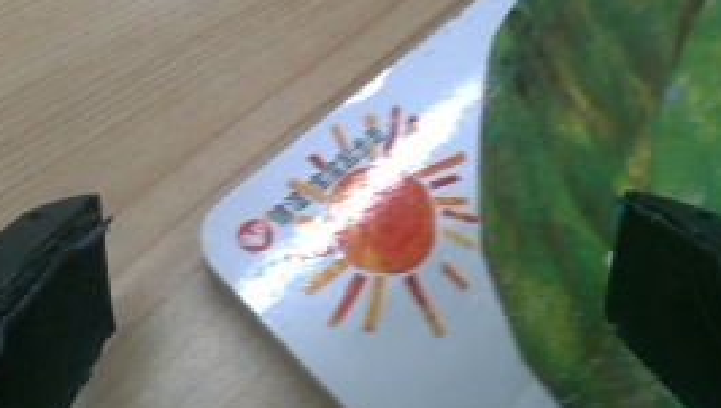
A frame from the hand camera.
[request] I need the actual distance from the surface at [31, 266] to the printed orange sun at [390, 228], not the on-screen one. Reply in plain English.
[reply] distance from the surface at [31, 266] to the printed orange sun at [390, 228] is roughly 69 mm
[request] Quick one: the surface at [31, 266] or the printed orange sun at [390, 228], which is farther out from the camera? Reply in plain English.
[reply] Checking the printed orange sun at [390, 228] against the surface at [31, 266], the farther from the camera turns out to be the printed orange sun at [390, 228].
[request] What's the camera depth reading for the book at [587, 239]? Reply in plain English.
[reply] Relative to the camera, the book at [587, 239] sits at a depth of 125 mm.
[request] What distance separates the surface at [581, 247] from the camera? Reply in plain English.
[reply] The camera is separated from the surface at [581, 247] by 124 mm.
[request] How far away from the viewer does the surface at [236, 114] sit? Reply in plain English.
[reply] From the lens, the surface at [236, 114] is about 135 mm away.
[request] If you stretched a string from the book at [587, 239] straight to the surface at [563, 33], how long would it be? Reply in plain English.
[reply] The straight-line distance between the book at [587, 239] and the surface at [563, 33] is 54 mm.
[request] Let me know whether the surface at [471, 328] is farther from the camera than 80 mm.
[reply] Yep
[request] Which is the more distant of the surface at [76, 98] and the surface at [430, 22]? Reply in plain English.
[reply] Seen from the camera, of the surface at [76, 98] and the surface at [430, 22] the further one is the surface at [430, 22].
